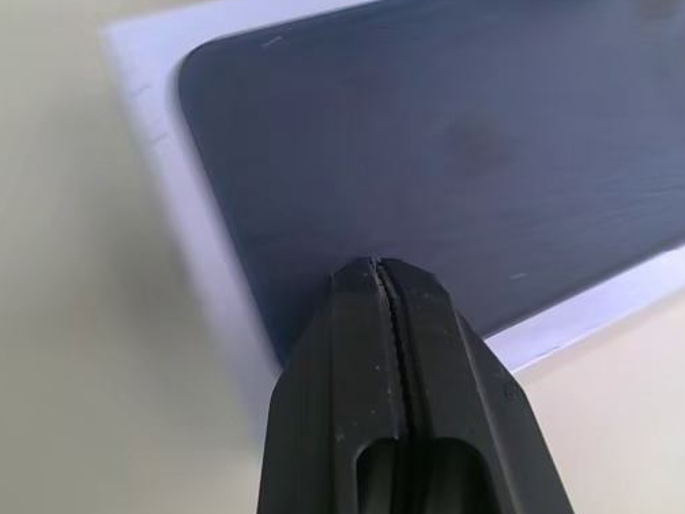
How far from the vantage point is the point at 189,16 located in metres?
0.10

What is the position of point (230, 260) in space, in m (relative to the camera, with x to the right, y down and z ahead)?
(-0.019, 0.001, 0.093)

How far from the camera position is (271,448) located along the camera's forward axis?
61 millimetres

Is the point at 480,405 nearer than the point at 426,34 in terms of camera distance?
Yes

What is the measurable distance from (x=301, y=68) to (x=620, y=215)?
74mm

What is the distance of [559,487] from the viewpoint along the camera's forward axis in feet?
0.20

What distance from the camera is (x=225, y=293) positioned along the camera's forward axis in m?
0.09

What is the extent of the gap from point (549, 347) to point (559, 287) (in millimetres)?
12

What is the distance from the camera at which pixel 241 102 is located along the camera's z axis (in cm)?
9.8

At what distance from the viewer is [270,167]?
9.8cm

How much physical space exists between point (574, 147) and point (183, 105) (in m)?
0.08

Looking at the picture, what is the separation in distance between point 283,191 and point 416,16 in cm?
4.9

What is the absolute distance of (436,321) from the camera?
2.87 inches

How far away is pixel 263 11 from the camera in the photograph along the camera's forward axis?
0.10 metres

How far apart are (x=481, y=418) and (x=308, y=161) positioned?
57 millimetres

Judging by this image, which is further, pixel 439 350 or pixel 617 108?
pixel 617 108

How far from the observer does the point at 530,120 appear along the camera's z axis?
114 mm

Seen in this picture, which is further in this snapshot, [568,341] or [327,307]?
[568,341]

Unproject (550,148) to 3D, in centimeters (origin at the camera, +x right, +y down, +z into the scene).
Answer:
(4.4, -2.3, 11.4)

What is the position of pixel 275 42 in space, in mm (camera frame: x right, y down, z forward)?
(-13, -42, 103)
